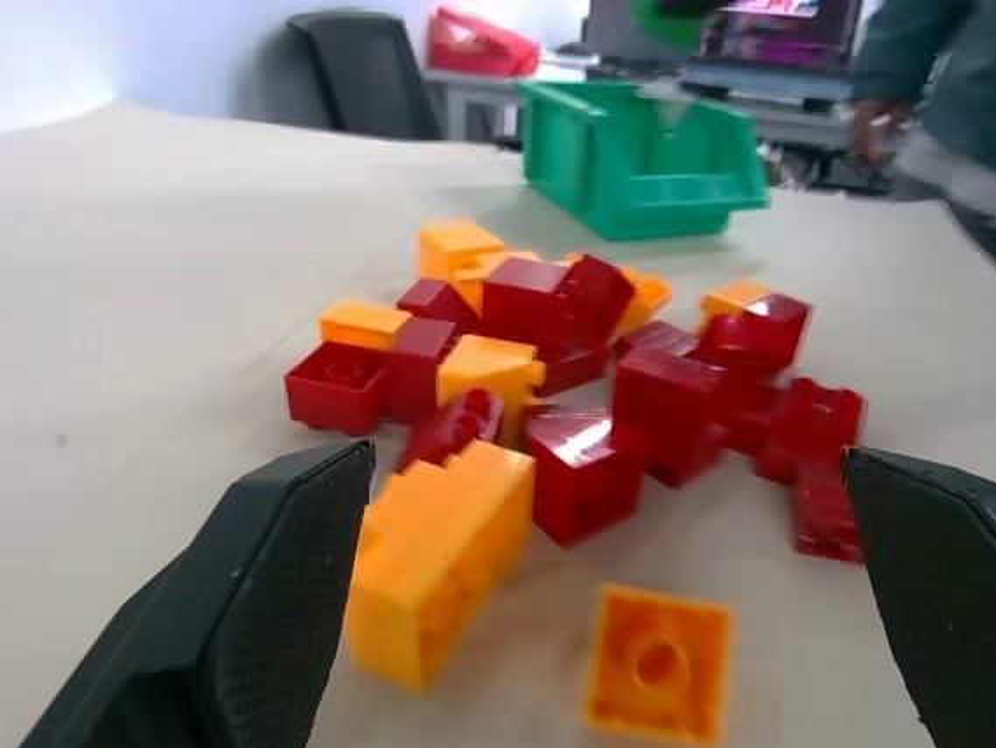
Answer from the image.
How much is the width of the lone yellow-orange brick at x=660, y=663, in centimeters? Roughly 3 centimeters
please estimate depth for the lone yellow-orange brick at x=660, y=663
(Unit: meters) Roughly 0.15 meters
